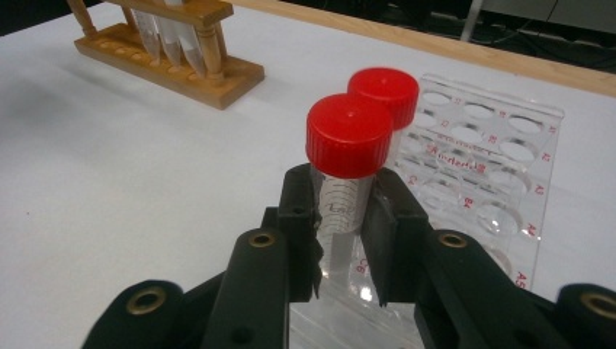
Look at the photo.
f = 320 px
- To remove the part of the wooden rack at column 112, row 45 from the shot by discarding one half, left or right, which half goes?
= left
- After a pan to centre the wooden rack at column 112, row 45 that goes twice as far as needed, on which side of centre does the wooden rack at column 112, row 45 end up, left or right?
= right
